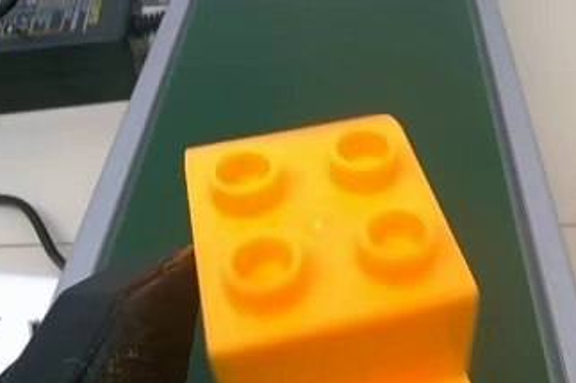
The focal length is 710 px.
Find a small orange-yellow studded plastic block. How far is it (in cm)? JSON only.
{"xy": [339, 337], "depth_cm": 8.1}
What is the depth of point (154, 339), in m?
0.089
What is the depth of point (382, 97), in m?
0.172
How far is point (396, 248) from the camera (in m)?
0.087
